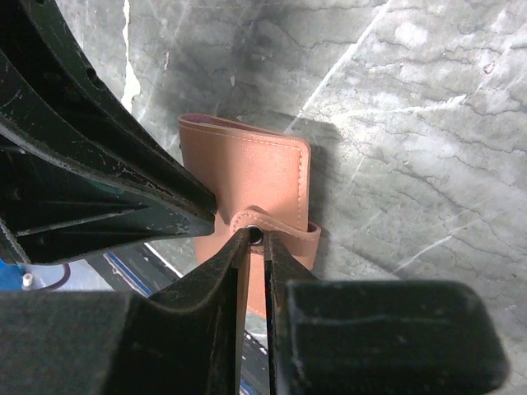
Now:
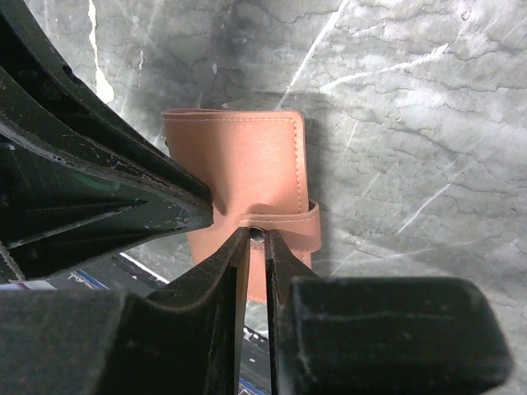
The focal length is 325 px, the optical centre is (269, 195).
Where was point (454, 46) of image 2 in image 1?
[472, 98]
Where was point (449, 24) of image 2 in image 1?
[469, 74]
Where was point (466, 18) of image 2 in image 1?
[488, 71]
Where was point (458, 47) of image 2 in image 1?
[476, 100]
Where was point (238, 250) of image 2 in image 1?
on the gripper
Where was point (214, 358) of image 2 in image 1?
on the gripper
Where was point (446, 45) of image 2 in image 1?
[464, 96]
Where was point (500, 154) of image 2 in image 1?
[507, 217]
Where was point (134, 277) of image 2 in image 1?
[146, 259]
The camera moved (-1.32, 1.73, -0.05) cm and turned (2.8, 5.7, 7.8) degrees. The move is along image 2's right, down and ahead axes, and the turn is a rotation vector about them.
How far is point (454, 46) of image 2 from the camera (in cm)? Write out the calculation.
In image 1: (472, 98)
Lens distortion: small
Corrected for the turn = (472, 98) rotated by (-2.8, -5.7, -7.8) degrees = (414, 97)
Shift in y = 97 - 46 = 51 px
Pixels from centre = 97 - 195 = -98 px
Depth = (focal length * move down - pixels from centre * move ahead) / shift = (325 * 1.73 - (-98) * (-0.05)) / 51 = (562.25 - 4.9) / 51 = 557.35 / 51 = 10.9 cm
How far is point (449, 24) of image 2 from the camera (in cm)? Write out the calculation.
In image 1: (469, 74)
Lens distortion: small
Corrected for the turn = (469, 74) rotated by (-2.8, -5.7, -7.8) degrees = (408, 75)
Shift in y = 75 - 24 = 51 px
Pixels from centre = 75 - 195 = -120 px
Depth = (focal length * move down - pixels from centre * move ahead) / shift = (325 * 1.73 - (-120) * (-0.05)) / 51 = (562.25 - 6) / 51 = 556.25 / 51 = 10.9 cm
